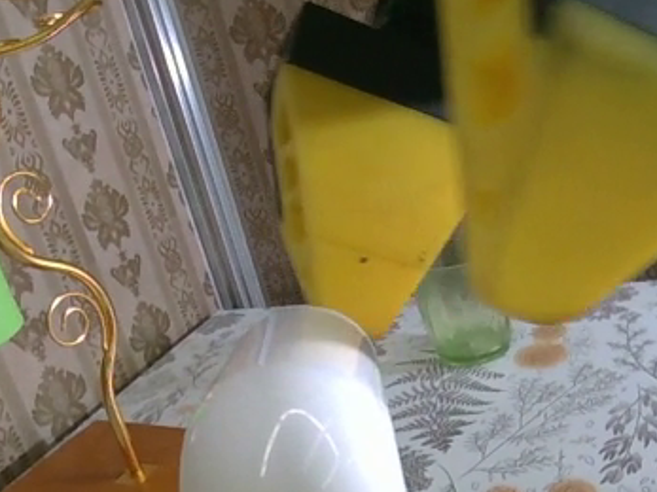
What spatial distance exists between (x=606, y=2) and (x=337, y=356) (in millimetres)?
45

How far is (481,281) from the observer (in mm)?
97

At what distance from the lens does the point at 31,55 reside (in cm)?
68.9

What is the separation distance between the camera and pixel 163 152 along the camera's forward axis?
84.0 cm

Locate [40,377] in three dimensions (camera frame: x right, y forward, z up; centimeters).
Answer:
(-26.0, 65.4, -11.9)

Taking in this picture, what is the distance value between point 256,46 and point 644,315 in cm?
47.1

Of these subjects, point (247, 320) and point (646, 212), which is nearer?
point (646, 212)

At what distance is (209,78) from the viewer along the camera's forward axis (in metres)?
0.834

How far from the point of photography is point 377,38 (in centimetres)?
17.8

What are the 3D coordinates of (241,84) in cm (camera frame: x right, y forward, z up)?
(-9.6, 82.1, 17.6)

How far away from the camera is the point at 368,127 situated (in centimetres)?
17.3

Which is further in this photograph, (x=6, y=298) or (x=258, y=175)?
(x=258, y=175)

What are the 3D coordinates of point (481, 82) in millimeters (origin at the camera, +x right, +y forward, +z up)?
(19, 94, 20)

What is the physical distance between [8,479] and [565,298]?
2.061ft

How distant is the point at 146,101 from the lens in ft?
2.702

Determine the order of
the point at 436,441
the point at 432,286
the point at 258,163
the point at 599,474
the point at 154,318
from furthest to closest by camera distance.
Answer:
the point at 258,163
the point at 154,318
the point at 432,286
the point at 436,441
the point at 599,474

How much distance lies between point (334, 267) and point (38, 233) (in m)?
0.573

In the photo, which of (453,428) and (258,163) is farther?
(258,163)

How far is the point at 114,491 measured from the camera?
1.668 ft

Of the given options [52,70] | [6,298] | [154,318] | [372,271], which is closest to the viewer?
[372,271]

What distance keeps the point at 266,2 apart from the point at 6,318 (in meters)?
0.496

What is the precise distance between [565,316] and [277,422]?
5.0cm

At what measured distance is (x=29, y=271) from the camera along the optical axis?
2.162ft
